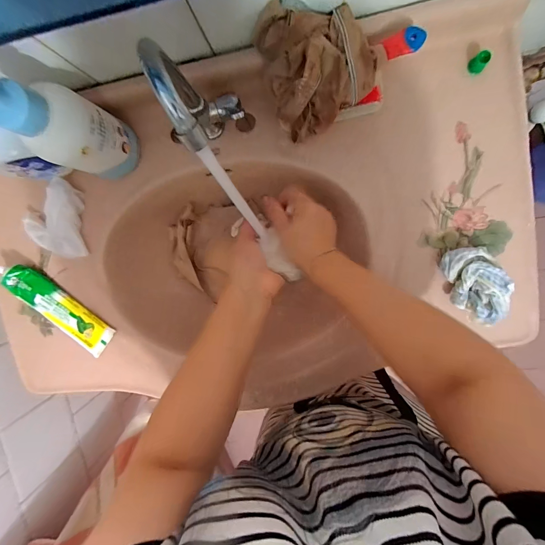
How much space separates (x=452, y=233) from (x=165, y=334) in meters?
0.459

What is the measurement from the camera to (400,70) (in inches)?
14.60

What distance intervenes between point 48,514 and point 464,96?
1019 mm

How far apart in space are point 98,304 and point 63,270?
0.077 meters

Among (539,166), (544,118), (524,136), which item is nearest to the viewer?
(524,136)

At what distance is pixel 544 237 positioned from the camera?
0.966 meters

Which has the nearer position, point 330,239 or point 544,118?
point 330,239

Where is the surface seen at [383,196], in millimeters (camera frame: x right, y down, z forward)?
(146, -101, 378)

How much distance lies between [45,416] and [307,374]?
0.579 m

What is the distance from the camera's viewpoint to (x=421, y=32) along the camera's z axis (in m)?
0.299

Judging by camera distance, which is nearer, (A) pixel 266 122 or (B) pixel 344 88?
(B) pixel 344 88

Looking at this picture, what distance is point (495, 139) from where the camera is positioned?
36.0 centimetres

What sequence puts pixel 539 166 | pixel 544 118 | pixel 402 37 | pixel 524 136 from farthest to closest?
pixel 539 166 → pixel 544 118 → pixel 524 136 → pixel 402 37

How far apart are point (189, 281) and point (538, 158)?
1126 millimetres

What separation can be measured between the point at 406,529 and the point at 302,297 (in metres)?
0.336

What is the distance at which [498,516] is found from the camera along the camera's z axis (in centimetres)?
15.6

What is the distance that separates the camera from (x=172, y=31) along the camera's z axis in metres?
0.297

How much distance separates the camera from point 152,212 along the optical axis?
46.1 centimetres

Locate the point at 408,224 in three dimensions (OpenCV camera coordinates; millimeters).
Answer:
(181, -64, 383)

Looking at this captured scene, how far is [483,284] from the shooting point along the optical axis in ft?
1.155

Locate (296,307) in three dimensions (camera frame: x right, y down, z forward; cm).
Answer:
(4.0, 5.7, 47.8)

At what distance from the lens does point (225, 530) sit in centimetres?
19.9

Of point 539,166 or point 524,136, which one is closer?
point 524,136
